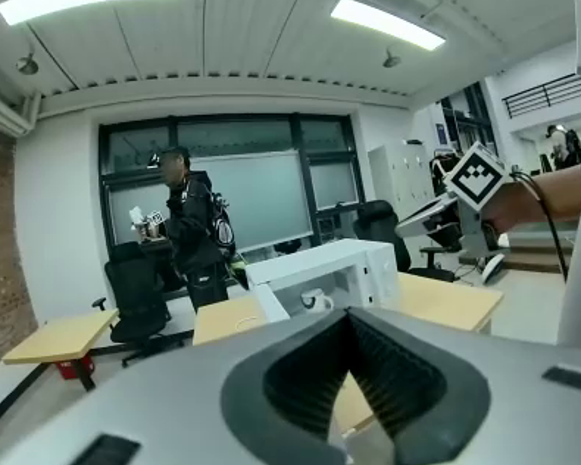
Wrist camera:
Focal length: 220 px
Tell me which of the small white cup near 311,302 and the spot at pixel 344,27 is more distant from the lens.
the spot at pixel 344,27
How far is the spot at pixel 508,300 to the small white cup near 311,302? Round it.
2.2 m
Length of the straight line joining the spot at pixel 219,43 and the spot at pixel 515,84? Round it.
7.4 m
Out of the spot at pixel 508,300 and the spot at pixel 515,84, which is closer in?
the spot at pixel 508,300
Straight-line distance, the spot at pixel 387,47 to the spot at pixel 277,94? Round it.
1.6 m
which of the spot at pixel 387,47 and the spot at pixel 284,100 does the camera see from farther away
the spot at pixel 284,100
